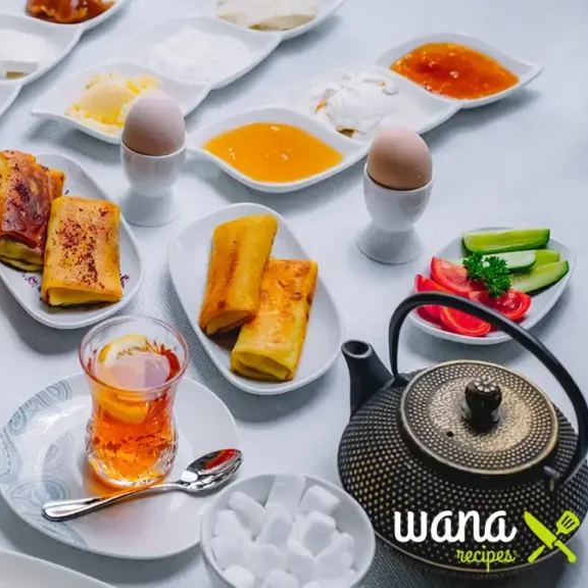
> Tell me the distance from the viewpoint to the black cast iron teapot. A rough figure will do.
about 0.79 m
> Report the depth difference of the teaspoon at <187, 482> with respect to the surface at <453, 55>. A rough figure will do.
about -0.36 m
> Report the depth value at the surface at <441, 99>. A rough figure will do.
about 1.16 m
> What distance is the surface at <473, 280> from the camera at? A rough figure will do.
about 0.99 m
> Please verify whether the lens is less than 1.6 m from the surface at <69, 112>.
yes
